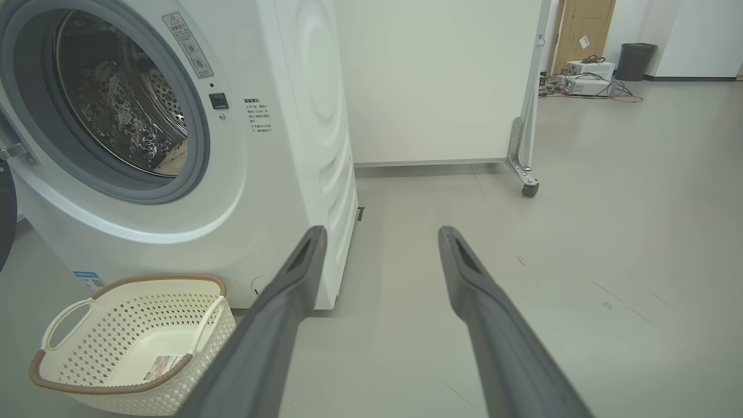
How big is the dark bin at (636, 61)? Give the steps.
True size ≈ 29.3 cm
Edge pixels: (632, 80), (640, 43)
Size in the image = √((640 − 632)² + (80 − 43)²) = 38 px
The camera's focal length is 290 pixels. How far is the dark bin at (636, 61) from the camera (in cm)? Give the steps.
Distance from the camera = focal length × true size ÷ size in the image = 290 × 29.3 ÷ 38 = 223.6 cm
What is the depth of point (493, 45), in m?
0.863
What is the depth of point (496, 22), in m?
0.827
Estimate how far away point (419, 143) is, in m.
1.062
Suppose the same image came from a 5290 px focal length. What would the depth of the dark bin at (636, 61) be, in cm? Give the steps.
Distance from the camera = focal length × true size ÷ size in the image = 5290 × 29.3 ÷ 38 = 4078.9 cm
